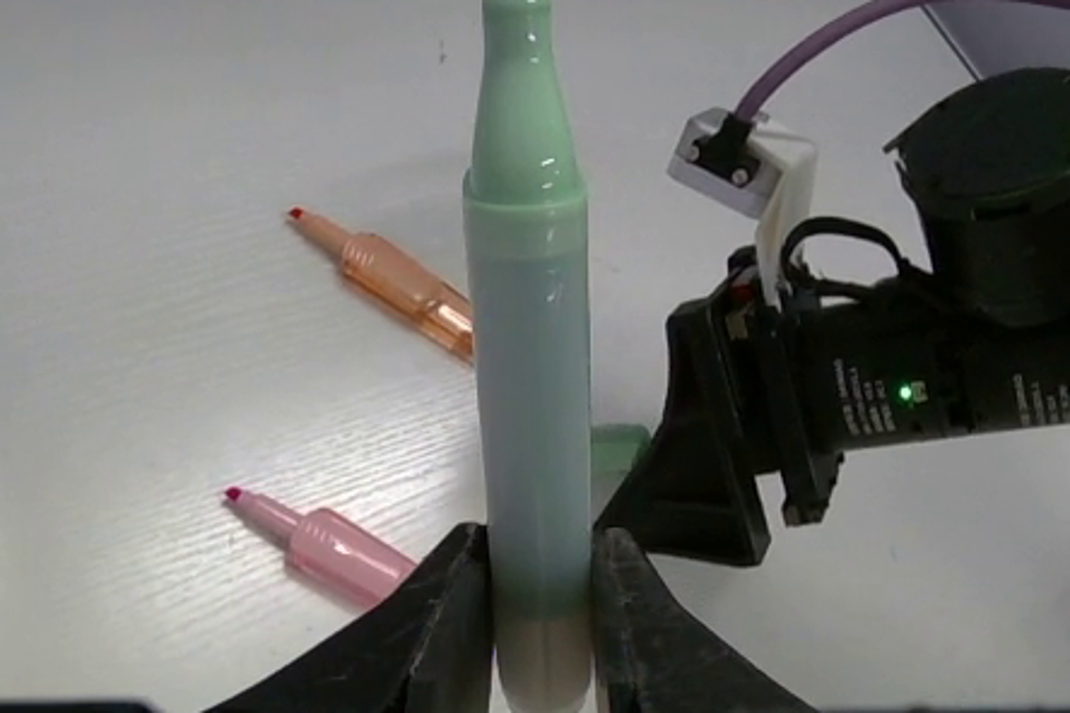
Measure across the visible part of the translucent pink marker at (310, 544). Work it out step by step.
True size ≈ 2.6 cm
Opposite edges: (296, 570), (329, 511)
Size in pixels = √((329 - 296)² + (570 - 511)²) = 68 px
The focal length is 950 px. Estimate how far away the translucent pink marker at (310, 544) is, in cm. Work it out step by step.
Depth = focal length · true size / size in pixels = 950 · 2.6 / 68 = 36.3 cm
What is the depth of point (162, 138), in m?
0.433
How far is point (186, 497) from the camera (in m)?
0.371
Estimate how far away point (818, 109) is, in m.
0.654
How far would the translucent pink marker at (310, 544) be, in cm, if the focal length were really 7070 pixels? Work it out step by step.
Depth = focal length · true size / size in pixels = 7070 · 2.6 / 68 = 270.3 cm
